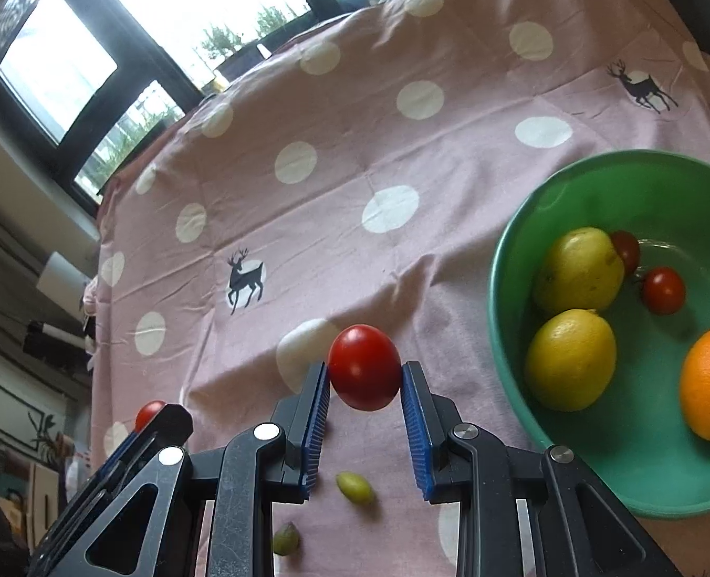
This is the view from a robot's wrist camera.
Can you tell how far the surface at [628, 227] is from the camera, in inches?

6.5 inches.

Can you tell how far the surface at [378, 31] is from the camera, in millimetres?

394 millimetres from the camera.

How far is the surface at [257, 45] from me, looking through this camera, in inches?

I'd say 35.7 inches.

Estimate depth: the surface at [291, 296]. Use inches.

That's 12.7 inches.

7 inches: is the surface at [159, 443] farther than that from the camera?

no

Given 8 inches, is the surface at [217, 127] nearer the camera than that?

no

